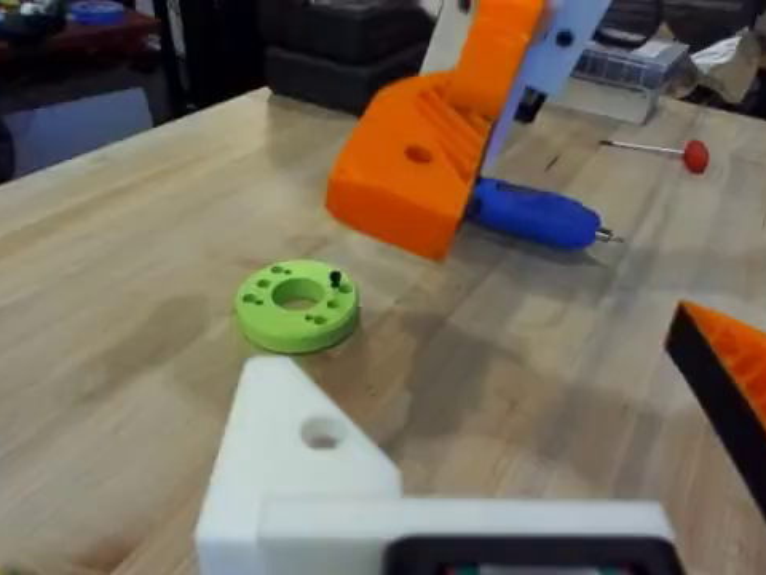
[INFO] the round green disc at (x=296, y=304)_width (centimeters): 8.6
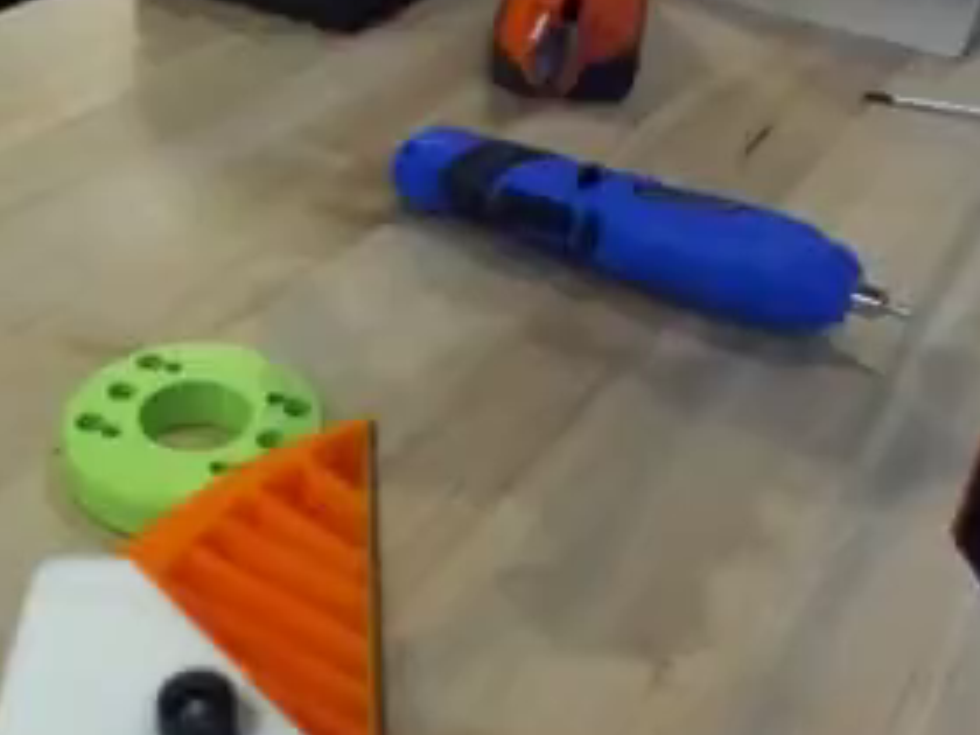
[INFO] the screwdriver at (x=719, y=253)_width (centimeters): 4.1
